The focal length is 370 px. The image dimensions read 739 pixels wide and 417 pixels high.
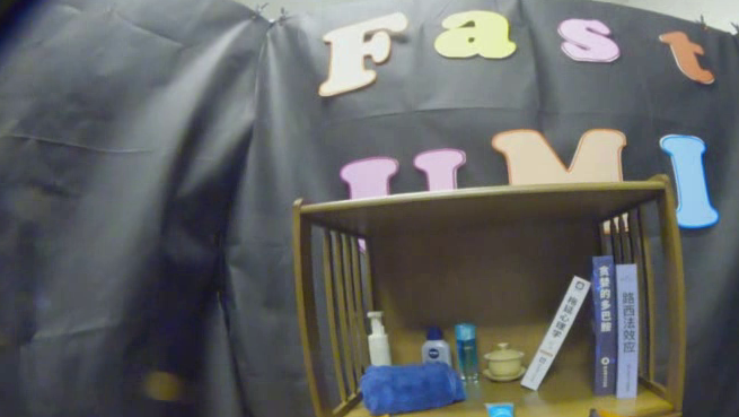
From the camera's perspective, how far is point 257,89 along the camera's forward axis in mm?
1079

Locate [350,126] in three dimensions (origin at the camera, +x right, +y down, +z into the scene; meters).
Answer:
(-0.065, -0.264, 1.026)

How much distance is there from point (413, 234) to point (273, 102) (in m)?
0.637

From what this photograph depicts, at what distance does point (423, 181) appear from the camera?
36.18 inches

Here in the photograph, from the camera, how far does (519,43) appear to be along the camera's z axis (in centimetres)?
100.3

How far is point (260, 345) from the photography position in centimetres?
85.2

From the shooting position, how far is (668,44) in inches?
35.41

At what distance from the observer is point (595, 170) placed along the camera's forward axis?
2.676 ft

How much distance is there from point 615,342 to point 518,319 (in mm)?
297

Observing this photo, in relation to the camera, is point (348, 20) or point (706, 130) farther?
point (348, 20)

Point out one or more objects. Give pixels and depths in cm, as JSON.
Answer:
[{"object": "countertop", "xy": [552, 414], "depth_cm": 42.2}, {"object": "saucer", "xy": [502, 379], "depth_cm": 62.4}, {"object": "blue cap", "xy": [434, 335], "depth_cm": 73.6}]

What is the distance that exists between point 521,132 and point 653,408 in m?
0.790

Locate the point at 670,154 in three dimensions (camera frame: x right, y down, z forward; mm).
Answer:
(803, -226, 777)

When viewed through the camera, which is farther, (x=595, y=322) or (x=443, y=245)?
(x=443, y=245)

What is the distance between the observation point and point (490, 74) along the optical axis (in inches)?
38.56

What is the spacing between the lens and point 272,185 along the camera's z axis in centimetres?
100.1

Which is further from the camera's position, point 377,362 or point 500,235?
point 500,235

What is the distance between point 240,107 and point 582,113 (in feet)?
3.190
